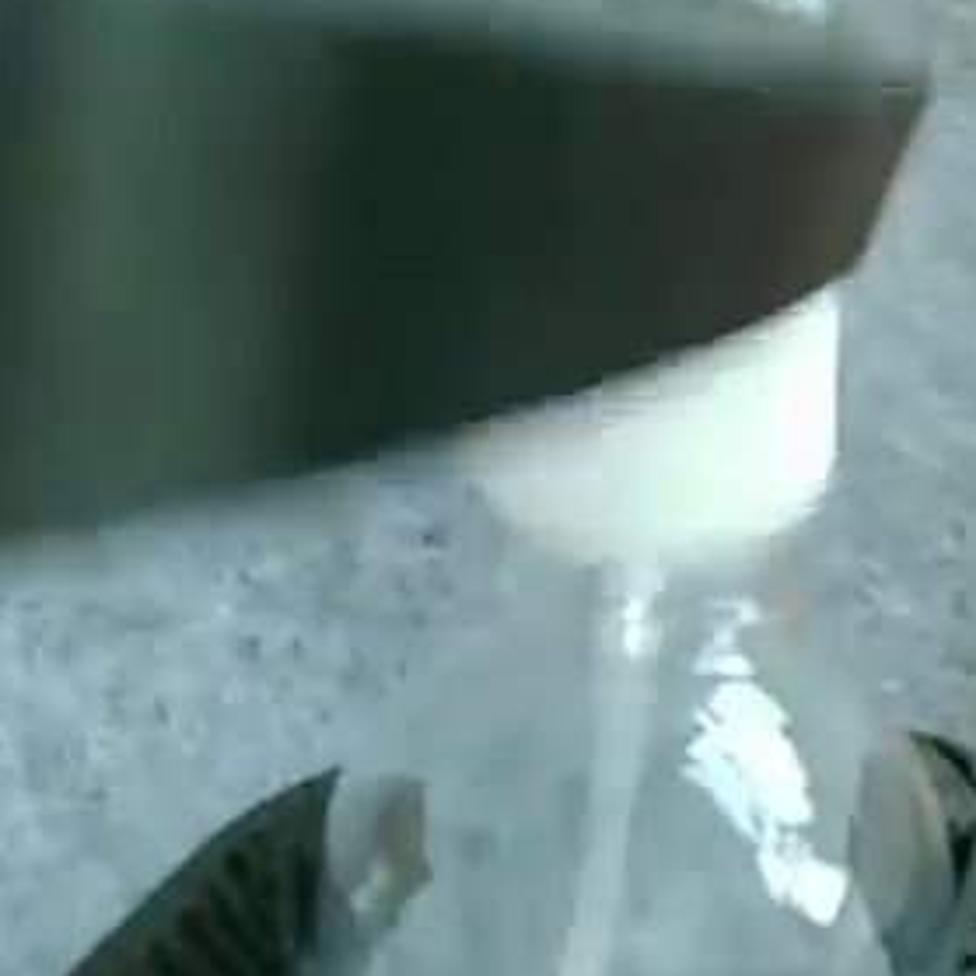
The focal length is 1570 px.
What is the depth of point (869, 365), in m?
0.291
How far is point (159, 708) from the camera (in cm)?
24.4
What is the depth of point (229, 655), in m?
0.249
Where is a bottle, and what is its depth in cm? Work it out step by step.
Pixel: (638, 900)
Opposite edges: (334, 806), (939, 806)
Size in pixels = 939 - 334 = 605 px
True size ≈ 4.3 cm
Distance = focal length · true size / size in pixels = 1570 · 4.3 / 605 = 11.2 cm
